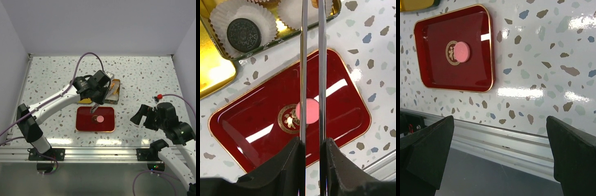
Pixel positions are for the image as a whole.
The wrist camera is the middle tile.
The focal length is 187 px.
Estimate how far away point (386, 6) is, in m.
0.297
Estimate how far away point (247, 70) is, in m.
0.294
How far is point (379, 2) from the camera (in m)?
0.294
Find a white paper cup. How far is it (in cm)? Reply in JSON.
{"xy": [264, 18], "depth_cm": 26.2}
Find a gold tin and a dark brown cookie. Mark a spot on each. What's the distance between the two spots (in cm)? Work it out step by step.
Gold tin: pixel (280, 28), depth ≈ 27.2 cm
Dark brown cookie: pixel (244, 35), depth ≈ 26.1 cm
Gap in the image plane ≈ 5.1 cm
Depth gap = 27.2 - 26.1 = 1.1 cm
Straight-line distance = sqrt(gap in the image plane^2 + depth gap^2) = sqrt(5.1^2 + 1.1^2) = 5.2 cm
